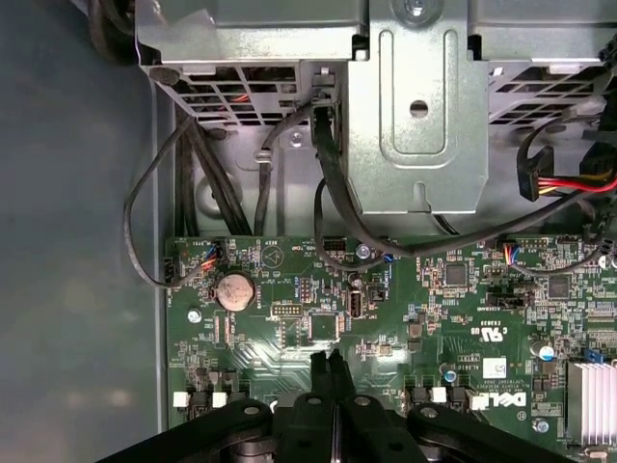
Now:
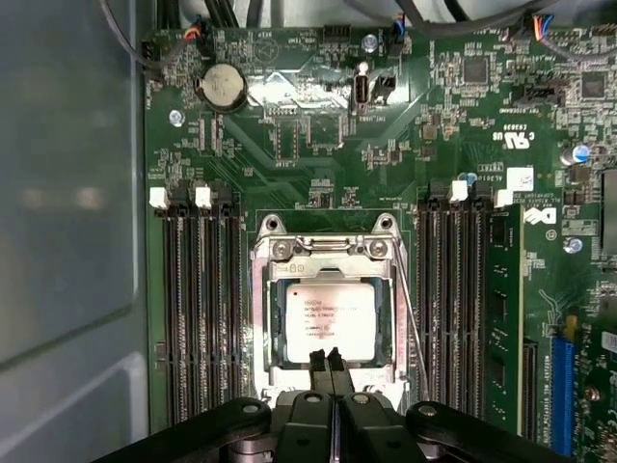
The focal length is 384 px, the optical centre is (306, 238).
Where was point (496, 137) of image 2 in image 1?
[473, 331]
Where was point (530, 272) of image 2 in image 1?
hidden
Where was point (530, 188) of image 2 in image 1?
[503, 376]
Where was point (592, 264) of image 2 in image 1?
[558, 441]
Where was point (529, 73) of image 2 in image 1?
[503, 276]
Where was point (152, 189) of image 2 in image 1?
[176, 393]
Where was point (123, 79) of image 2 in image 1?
[149, 296]
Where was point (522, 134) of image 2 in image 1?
[496, 329]
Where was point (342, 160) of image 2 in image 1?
[339, 353]
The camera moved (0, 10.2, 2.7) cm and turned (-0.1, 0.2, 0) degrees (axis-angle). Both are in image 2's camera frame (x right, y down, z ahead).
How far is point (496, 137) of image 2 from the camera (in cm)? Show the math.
In image 1: (473, 331)
Lens distortion: small
Without the rotation = (473, 331) rotated by (0.1, -0.2, 0) degrees = (471, 330)
Disparity in y = 330 − 137 = 193 px
Pixels from centre = 330 − 238 = 92 px
Depth = (focal length × move down − pixels from centre × move ahead) / disparity = (384 × 10.2 − 92 × 2.7) / 193 = (3916.8 − 248.4) / 193 = 3668.4 / 193 = 19.0 cm
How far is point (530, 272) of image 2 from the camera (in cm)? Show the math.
In image 1: hidden, so can't triangulate
Depth ≈ 18.9 cm
